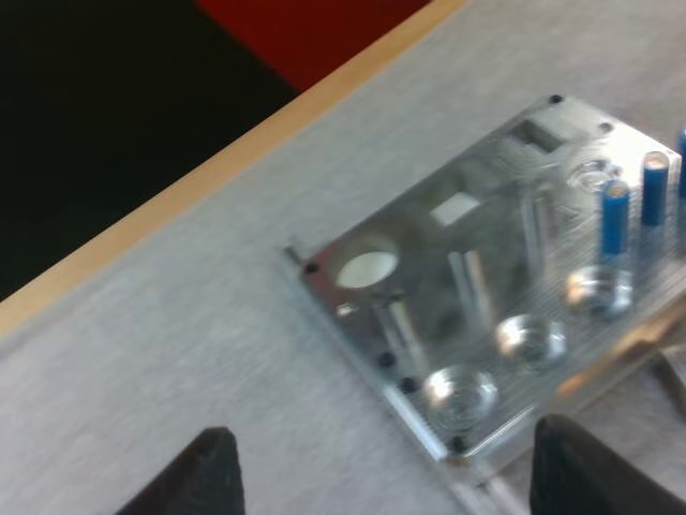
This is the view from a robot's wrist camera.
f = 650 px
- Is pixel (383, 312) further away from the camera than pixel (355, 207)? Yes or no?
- no
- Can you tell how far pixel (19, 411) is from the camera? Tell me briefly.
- It's 52.5 cm away.
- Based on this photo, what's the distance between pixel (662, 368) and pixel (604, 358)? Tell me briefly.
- It's about 5.7 cm.
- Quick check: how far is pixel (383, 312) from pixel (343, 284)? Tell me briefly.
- Straight line: 7.8 cm.
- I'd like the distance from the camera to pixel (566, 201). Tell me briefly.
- The depth is 42.5 cm.
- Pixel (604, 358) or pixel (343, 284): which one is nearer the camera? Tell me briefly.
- Going with pixel (604, 358).
